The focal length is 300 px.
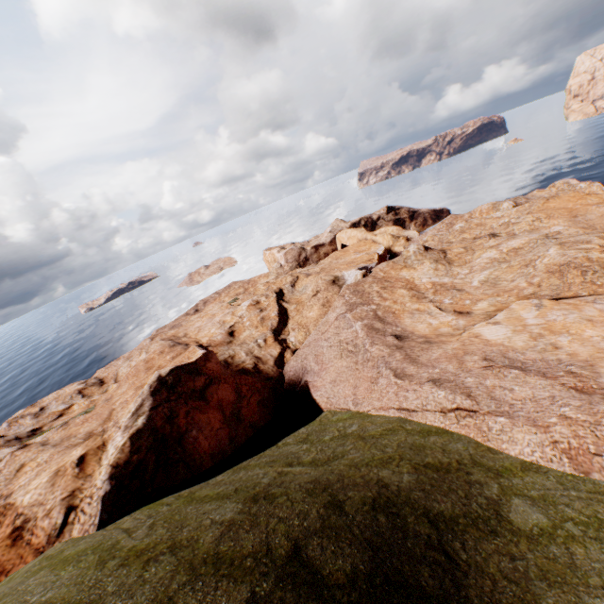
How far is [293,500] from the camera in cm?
1137

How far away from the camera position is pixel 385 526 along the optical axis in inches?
397

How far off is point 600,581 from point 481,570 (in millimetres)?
3228

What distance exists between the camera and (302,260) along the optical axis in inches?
2936

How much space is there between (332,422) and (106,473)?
13.7 meters

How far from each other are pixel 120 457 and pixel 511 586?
51.4 feet

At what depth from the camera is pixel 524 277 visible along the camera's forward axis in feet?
87.9

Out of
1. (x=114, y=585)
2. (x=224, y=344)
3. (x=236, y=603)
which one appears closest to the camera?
(x=236, y=603)

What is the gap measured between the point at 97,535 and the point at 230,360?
24.1 m

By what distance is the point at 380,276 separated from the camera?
39094 millimetres

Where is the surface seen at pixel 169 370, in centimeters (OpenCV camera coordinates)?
(-926, 478, 2109)

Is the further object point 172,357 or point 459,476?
point 172,357

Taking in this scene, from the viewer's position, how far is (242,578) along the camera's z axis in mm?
7695

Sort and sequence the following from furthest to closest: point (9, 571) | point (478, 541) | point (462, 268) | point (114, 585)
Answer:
point (462, 268)
point (9, 571)
point (478, 541)
point (114, 585)

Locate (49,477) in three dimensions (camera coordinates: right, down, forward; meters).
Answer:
(-12.07, 8.37, 14.44)

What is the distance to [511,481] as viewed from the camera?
12719mm

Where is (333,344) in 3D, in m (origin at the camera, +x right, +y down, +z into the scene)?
(3.19, 4.33, 30.44)

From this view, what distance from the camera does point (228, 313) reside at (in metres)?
50.3

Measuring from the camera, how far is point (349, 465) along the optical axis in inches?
561

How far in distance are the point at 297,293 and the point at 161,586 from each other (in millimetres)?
43268

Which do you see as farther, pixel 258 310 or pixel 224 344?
pixel 258 310

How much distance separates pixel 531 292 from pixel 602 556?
2076 cm

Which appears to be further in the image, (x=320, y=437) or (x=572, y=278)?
(x=572, y=278)
